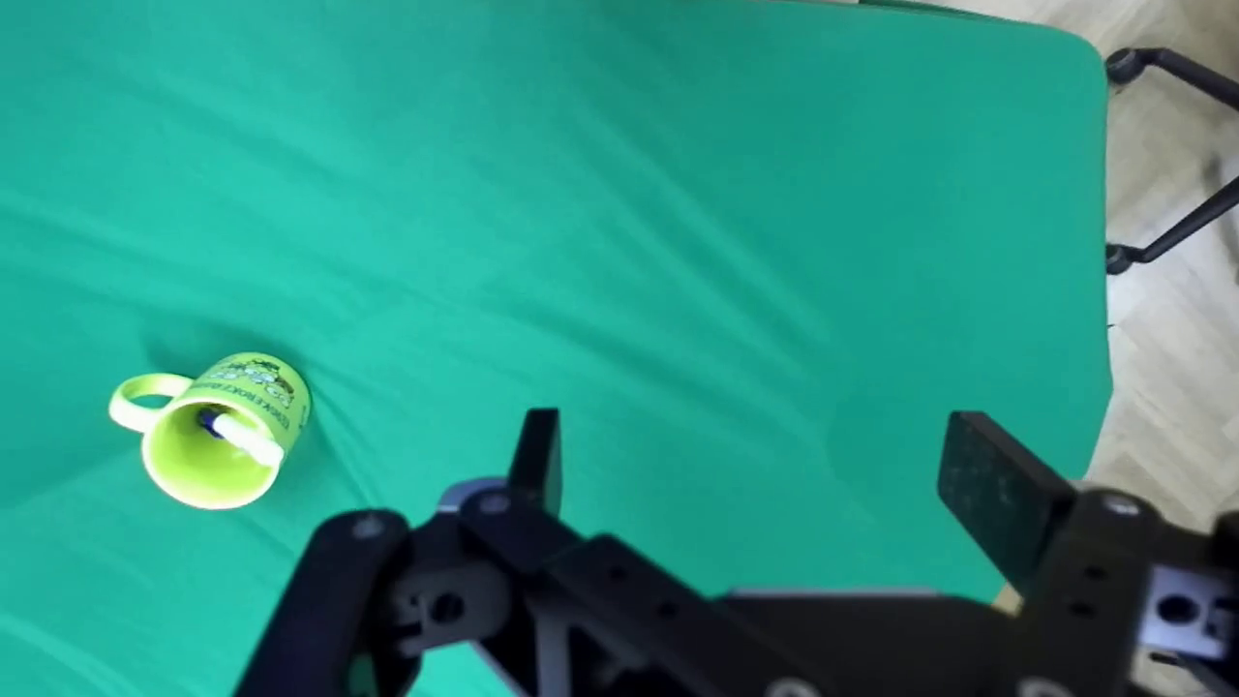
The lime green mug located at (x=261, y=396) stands 95 mm high.
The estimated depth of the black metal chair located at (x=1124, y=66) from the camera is 1377 mm.
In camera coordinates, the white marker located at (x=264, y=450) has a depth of 483 mm.
